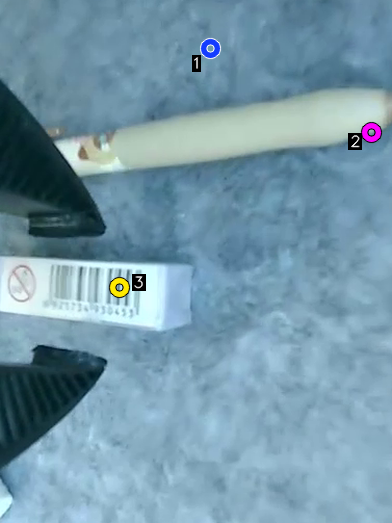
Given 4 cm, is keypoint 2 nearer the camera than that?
No
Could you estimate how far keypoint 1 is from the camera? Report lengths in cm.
Around 12.1 cm.
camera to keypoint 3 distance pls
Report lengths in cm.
11.3 cm.
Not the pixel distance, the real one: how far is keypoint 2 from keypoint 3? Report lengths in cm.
I get 6.7 cm.
